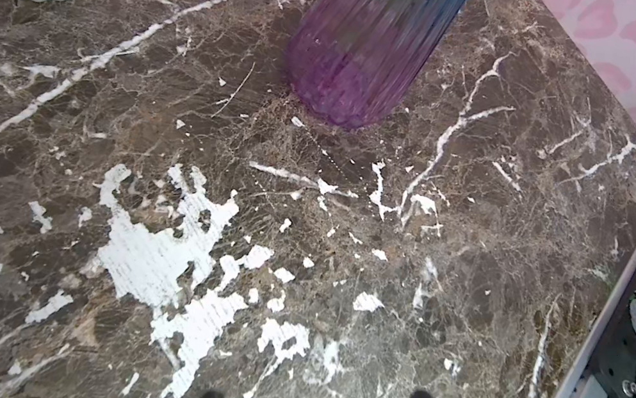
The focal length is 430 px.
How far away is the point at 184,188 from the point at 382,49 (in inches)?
6.48

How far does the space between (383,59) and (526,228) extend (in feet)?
0.79

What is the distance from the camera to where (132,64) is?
0.31 m

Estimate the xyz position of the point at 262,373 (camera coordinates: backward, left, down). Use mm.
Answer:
(-283, 36, 104)

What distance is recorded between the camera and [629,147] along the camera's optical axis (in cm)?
56.3

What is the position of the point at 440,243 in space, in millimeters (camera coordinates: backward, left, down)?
(-378, -106, 35)

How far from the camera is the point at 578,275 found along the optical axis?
17.29 inches

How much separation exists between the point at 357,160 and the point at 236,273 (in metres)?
0.14

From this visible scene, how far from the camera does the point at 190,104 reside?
32.2 centimetres

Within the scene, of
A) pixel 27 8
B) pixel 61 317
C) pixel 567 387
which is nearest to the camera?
pixel 61 317

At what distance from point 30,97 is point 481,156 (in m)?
0.39

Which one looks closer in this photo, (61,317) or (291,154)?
(61,317)

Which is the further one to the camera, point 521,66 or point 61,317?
point 521,66

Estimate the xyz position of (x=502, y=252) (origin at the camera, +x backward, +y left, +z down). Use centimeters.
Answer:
(-40.6, -17.1, 4.5)

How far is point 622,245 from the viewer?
0.49 metres

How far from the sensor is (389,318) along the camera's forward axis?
33.4 centimetres

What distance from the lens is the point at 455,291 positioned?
1.210ft

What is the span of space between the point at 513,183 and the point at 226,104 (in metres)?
0.30

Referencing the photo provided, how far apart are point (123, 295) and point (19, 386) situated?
63 mm

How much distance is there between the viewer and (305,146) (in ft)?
1.16

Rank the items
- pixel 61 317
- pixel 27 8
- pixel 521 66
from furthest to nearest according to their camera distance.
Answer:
pixel 521 66 > pixel 27 8 > pixel 61 317

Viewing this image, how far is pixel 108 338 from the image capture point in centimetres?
25.4
